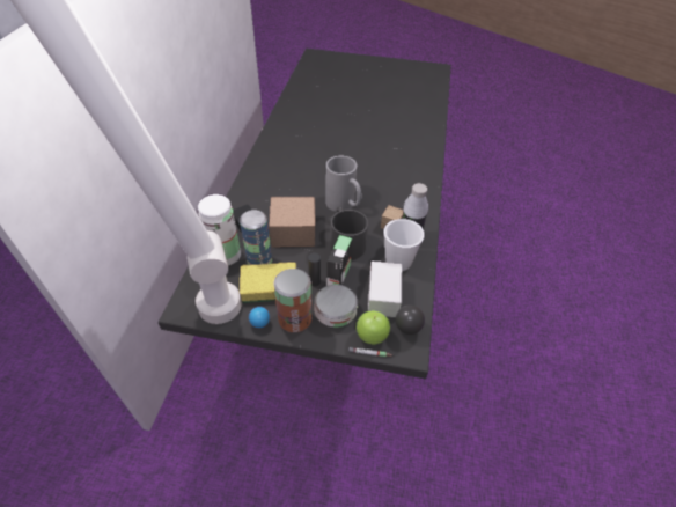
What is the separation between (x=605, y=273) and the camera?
6.126 feet

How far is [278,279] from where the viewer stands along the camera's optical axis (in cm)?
83.6

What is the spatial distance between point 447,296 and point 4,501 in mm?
1513

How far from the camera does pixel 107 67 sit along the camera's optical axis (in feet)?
1.807

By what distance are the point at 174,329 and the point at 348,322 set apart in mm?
348

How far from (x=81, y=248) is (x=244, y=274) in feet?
1.128

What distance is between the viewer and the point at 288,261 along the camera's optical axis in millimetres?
1029

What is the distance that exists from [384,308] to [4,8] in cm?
173.9

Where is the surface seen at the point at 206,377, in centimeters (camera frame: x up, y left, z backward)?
(-40.8, 43.2, -151.9)

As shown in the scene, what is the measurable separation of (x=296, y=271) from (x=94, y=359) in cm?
58.8

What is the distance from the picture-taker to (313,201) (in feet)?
3.485

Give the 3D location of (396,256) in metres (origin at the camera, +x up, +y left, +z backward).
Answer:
(-0.006, -0.122, -0.975)

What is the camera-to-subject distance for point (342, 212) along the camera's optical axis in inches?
40.48

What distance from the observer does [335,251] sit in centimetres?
93.4

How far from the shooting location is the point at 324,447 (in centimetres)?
137.8

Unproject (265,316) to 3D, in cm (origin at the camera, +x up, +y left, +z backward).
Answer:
(-12.1, 13.9, -88.9)

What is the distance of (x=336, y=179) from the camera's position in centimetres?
106.9

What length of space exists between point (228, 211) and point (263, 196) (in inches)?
10.23
